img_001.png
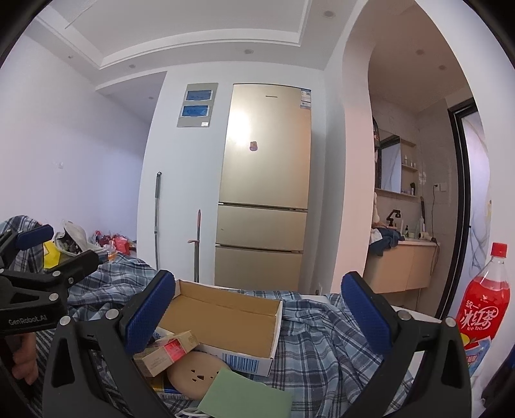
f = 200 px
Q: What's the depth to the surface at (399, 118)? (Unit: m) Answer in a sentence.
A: The surface at (399, 118) lies at roughly 1.56 m from the camera.
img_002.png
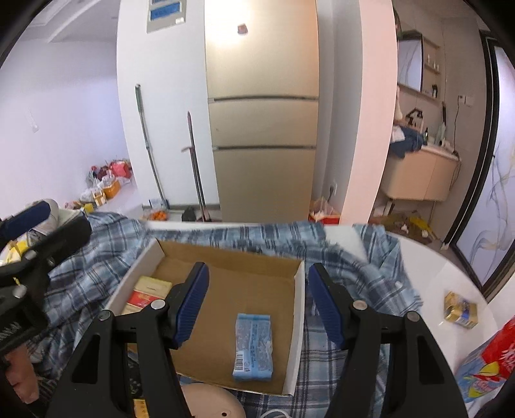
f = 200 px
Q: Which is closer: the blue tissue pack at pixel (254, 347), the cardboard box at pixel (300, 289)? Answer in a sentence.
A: Measured from the camera, the closer of the blue tissue pack at pixel (254, 347) and the cardboard box at pixel (300, 289) is the blue tissue pack.
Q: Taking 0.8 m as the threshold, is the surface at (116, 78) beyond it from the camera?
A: yes
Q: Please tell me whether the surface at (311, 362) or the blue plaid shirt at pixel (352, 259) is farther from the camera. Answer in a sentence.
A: From the camera's viewpoint, the farther of the surface at (311, 362) and the blue plaid shirt at pixel (352, 259) is the blue plaid shirt at pixel (352, 259).
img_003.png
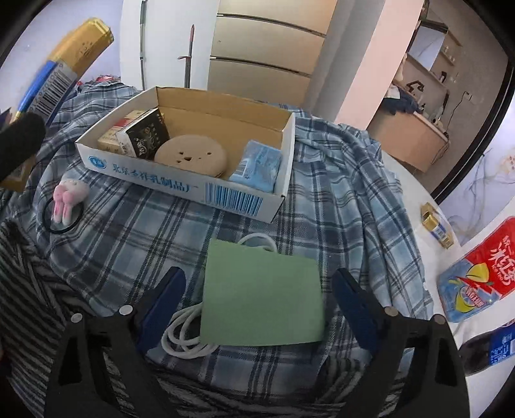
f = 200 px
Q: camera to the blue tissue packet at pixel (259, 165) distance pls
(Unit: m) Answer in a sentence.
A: Looking through the camera, the blue tissue packet at pixel (259, 165) is about 0.19 m away.
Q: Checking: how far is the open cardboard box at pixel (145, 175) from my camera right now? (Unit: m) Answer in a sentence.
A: The scene depth at the open cardboard box at pixel (145, 175) is 0.16 m.
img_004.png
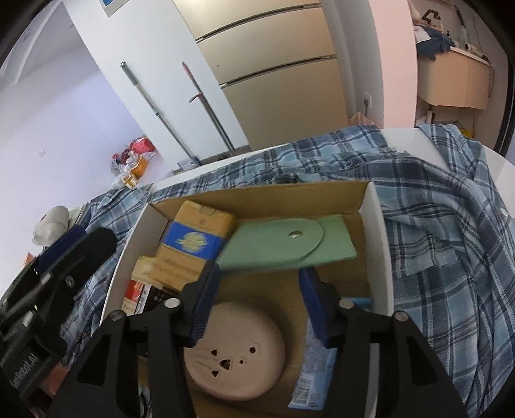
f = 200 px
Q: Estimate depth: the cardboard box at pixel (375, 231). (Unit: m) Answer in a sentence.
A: Looking through the camera, the cardboard box at pixel (375, 231) is about 0.12 m away.
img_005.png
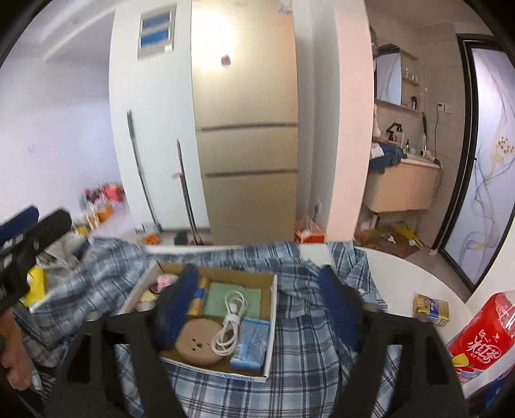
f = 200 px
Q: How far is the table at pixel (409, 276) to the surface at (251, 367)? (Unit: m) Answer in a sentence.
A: The Euclidean distance from the table at pixel (409, 276) to the surface at (251, 367) measures 0.38 m.
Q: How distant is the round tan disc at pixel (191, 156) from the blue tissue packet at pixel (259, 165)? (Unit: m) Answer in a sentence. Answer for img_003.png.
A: distance from the blue tissue packet at pixel (259, 165) to the round tan disc at pixel (191, 156) is roughly 0.07 m
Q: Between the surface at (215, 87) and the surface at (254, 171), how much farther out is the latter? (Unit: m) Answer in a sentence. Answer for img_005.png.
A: How much farther the surface at (254, 171) is than the surface at (215, 87) from the camera: 0.22 m.
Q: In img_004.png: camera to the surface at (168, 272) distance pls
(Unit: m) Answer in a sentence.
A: The photo places the surface at (168, 272) at a depth of 0.17 m.
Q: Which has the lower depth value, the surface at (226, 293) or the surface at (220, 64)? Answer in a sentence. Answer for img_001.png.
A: In the comparison between the surface at (226, 293) and the surface at (220, 64), the closer to the camera is the surface at (226, 293).
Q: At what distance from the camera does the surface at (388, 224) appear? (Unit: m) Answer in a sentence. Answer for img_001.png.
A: The surface at (388, 224) has a depth from the camera of 1.58 m.
